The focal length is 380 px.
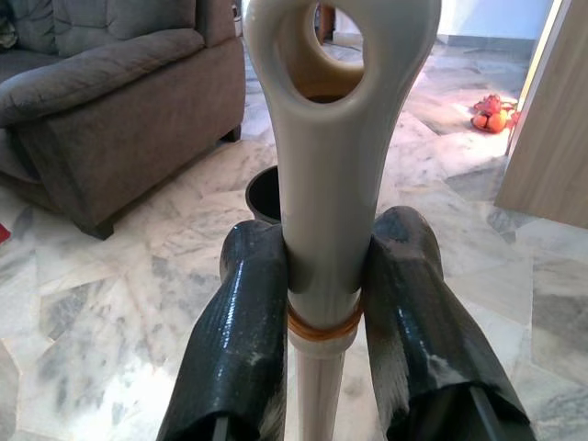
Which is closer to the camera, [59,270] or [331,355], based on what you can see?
[331,355]

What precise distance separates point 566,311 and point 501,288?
153 mm

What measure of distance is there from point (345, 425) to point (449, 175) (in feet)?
3.323

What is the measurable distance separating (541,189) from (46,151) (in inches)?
57.29

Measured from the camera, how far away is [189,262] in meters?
1.170

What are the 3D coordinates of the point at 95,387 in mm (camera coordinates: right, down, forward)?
(-467, 401, 879)

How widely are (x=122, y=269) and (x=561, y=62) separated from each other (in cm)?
135.7

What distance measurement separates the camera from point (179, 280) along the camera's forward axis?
1114 millimetres

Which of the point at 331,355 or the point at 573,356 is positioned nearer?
the point at 331,355

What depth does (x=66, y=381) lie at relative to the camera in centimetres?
89.7

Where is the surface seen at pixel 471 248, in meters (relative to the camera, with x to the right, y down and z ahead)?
(0.536, 0.097, 1.134)

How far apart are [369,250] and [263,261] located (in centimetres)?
2.6

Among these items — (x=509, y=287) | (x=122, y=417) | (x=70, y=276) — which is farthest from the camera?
(x=70, y=276)

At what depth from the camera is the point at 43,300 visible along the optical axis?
1090 mm

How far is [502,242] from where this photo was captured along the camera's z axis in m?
1.148

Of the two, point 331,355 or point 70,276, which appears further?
point 70,276

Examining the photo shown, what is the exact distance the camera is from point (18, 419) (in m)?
0.838

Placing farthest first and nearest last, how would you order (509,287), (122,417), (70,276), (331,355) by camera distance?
(70,276) → (509,287) → (122,417) → (331,355)

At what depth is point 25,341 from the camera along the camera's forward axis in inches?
39.05

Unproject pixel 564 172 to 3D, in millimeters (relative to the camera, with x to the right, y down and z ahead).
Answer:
(800, -130, 1110)

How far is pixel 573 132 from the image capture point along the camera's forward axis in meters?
1.041

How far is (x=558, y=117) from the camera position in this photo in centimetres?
103.8
